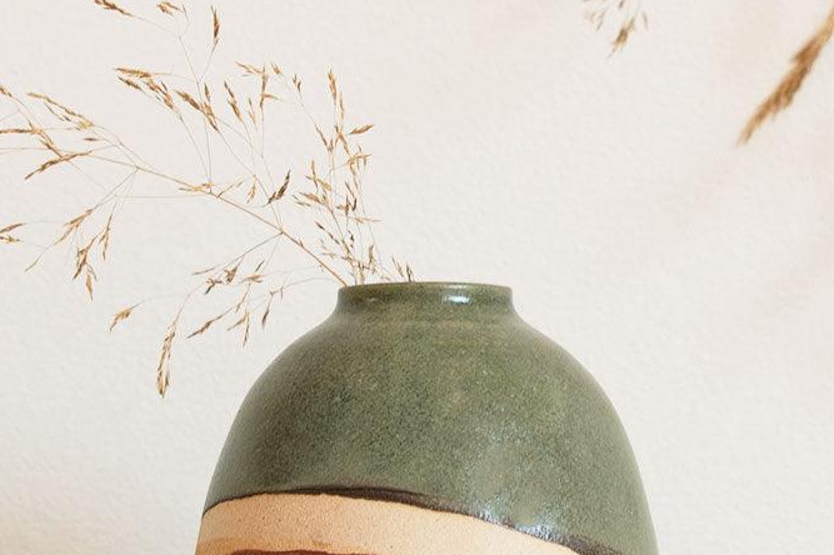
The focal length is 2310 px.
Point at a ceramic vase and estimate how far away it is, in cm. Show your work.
Location: (425, 533)
Edge pixels: (199, 551), (649, 518)
Apparent size = sqrt((649 - 199)^2 + (551 - 518)^2) = 451 px
True size ≈ 8.6 cm
Distance = focal length * true size / apparent size = 2310 * 8.6 / 451 = 44.0 cm
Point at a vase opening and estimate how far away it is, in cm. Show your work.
Location: (428, 298)
Edge pixels: (338, 295), (513, 299)
Apparent size = sqrt((513 - 338)^2 + (299 - 295)^2) = 175 px
True size ≈ 3.5 cm
Distance = focal length * true size / apparent size = 2310 * 3.5 / 175 = 46.2 cm
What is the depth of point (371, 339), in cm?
45.2
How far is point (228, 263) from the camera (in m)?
0.561
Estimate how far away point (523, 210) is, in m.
0.559
